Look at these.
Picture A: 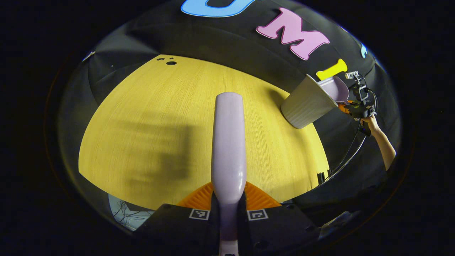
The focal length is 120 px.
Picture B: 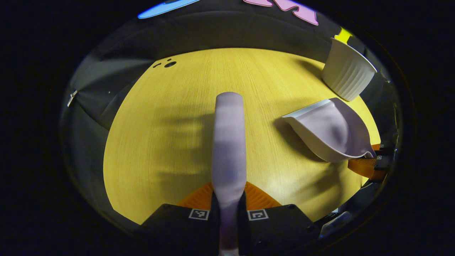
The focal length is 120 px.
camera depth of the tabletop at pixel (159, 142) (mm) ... 183
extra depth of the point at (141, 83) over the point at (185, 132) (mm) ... 91
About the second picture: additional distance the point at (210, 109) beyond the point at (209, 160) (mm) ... 43
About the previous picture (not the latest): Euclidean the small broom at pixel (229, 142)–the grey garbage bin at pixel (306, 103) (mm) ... 390
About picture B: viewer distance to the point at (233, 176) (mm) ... 99
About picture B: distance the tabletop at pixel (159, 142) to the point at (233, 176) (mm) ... 157
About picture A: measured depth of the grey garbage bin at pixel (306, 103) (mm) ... 340
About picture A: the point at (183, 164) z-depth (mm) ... 213
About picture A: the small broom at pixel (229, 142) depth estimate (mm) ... 115
